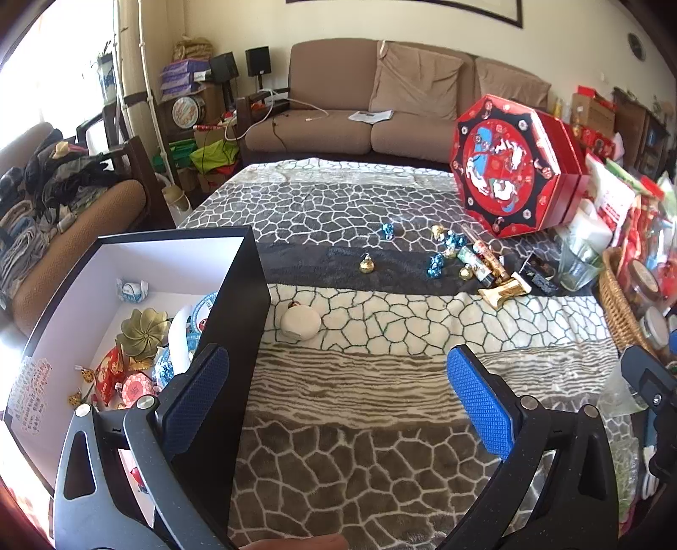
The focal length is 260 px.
Prompt: If one person said the round white ball is left of the gold wrapper and another said the gold wrapper is left of the round white ball, which claim would be right, the first claim or the second claim?
Response: the first claim

Prompt: To push the gold wrapper aside, should the gripper travel along the left or right part of the frame?
Response: right

Prompt: If the wrist turned the camera away from the big red box seen at (516,169), would it be turning left or right?
Response: left

